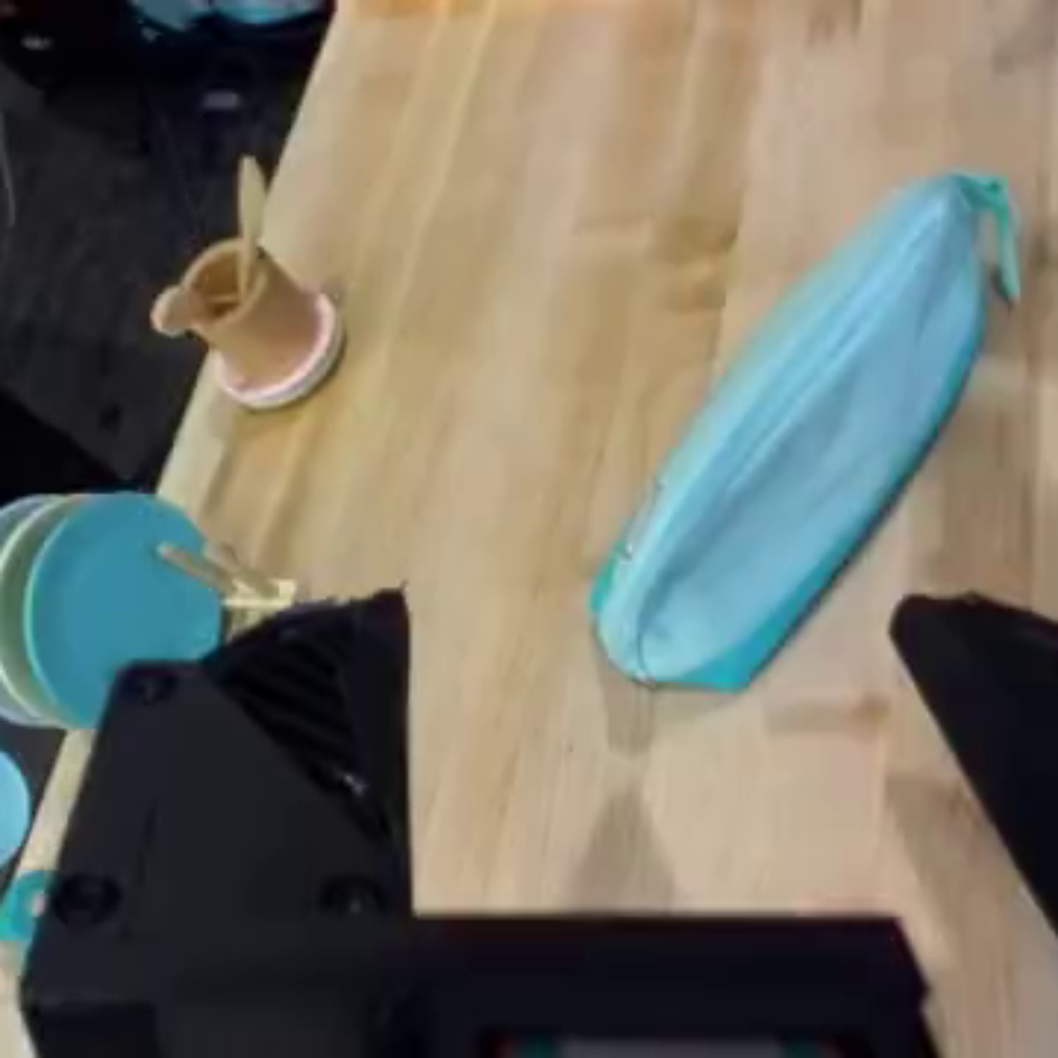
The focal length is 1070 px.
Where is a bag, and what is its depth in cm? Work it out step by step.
Location: (821, 415)
Endpoints: (645, 679), (985, 178)
Size in pixels = √((985 − 645)² + (679 − 178)²) = 605 px
Actual size ≈ 23.7 cm
Depth = focal length × actual size / size in pixels = 1070 × 23.7 / 605 = 41.9 cm
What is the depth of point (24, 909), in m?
0.417
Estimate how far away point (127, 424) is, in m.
1.976
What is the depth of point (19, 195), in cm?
247.5
